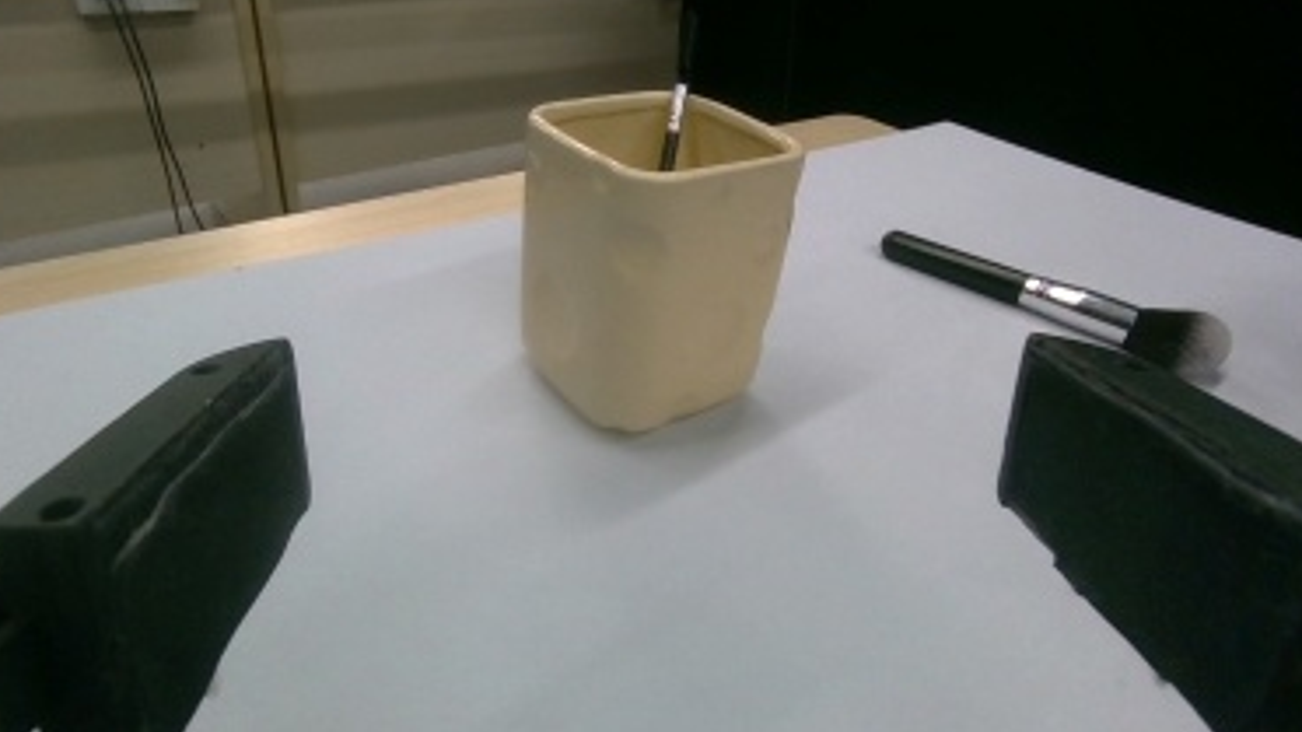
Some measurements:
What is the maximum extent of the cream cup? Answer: 13.8 centimetres
